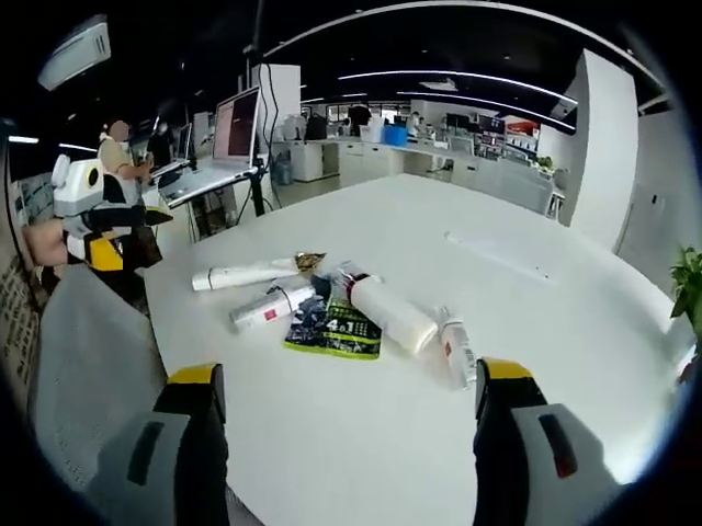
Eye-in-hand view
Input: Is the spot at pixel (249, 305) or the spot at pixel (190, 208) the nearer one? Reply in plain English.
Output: The spot at pixel (249, 305) is closest.
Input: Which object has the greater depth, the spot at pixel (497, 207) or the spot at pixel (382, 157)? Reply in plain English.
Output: The farther one is the spot at pixel (382, 157).
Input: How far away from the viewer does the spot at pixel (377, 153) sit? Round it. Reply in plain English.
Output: I'd estimate 2.5 m.
